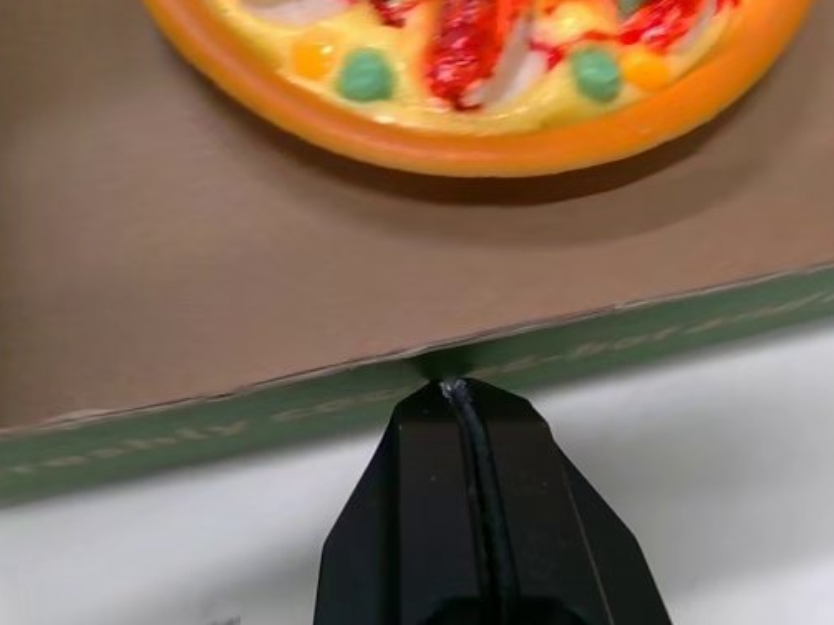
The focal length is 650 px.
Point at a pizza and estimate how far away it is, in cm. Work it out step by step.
Pixel: (471, 37)
Opposite edges: (241, 36), (722, 36)
Apparent size = 722 − 241 = 481 px
Actual size ≈ 10.5 cm
Distance = focal length × actual size ÷ apparent size = 650 × 10.5 ÷ 481 = 14.2 cm
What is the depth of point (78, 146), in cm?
15.5
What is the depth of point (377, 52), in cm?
13.8
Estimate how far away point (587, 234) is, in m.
0.145
